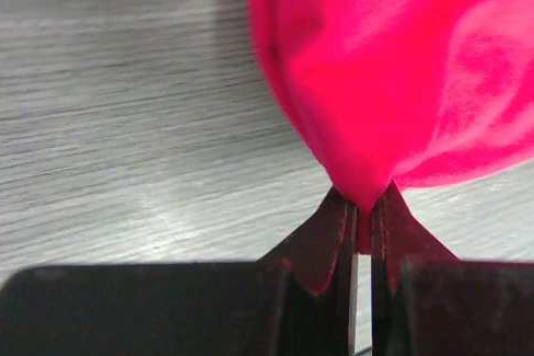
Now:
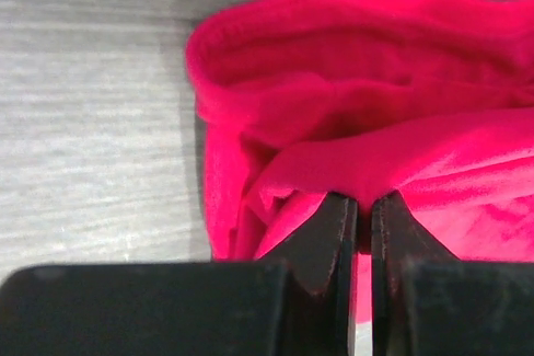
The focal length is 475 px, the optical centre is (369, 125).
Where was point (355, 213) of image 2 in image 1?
on the gripper
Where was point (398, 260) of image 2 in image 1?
on the gripper
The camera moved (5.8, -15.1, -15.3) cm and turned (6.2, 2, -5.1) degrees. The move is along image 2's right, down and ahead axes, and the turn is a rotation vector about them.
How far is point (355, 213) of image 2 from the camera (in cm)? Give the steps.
Same point in image 1: it moves with the camera, so can't triangulate
Depth ≈ 10.8 cm
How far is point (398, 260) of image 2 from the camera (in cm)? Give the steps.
Same point in image 1: it moves with the camera, so can't triangulate
Depth ≈ 7.8 cm
